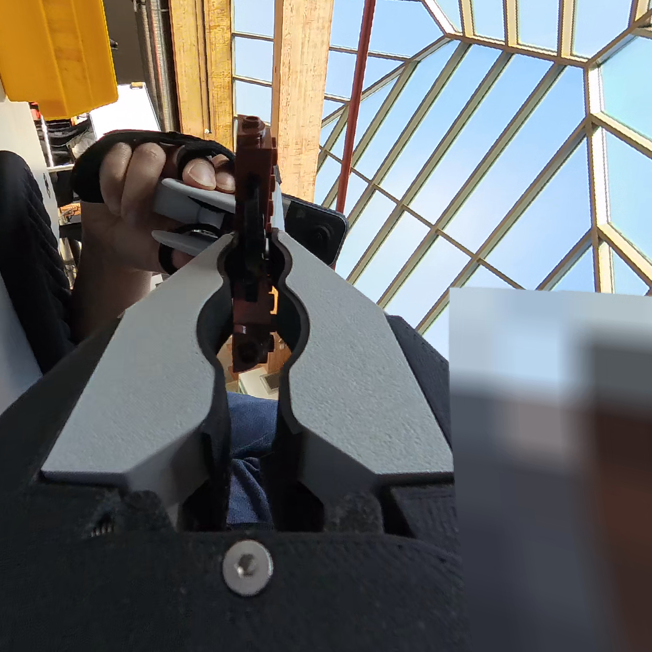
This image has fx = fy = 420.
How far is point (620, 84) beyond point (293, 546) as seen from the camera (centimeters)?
Roughly 448.0 centimeters farther from the camera.
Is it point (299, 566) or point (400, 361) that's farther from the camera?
Point (400, 361), by depth.
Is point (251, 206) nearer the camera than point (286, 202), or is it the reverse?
Should be point (251, 206).
